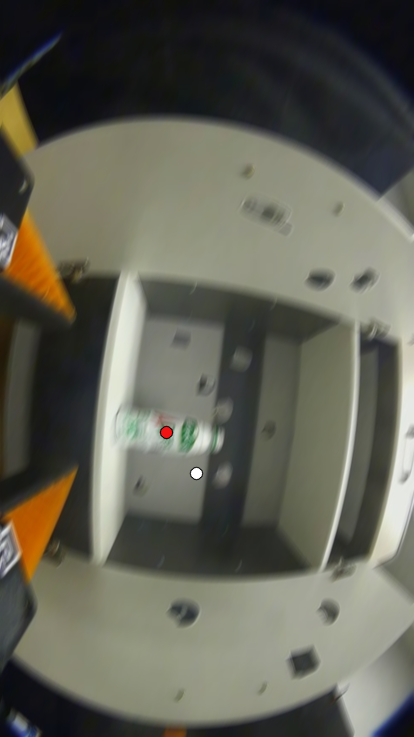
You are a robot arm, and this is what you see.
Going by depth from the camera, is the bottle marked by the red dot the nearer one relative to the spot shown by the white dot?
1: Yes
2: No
1
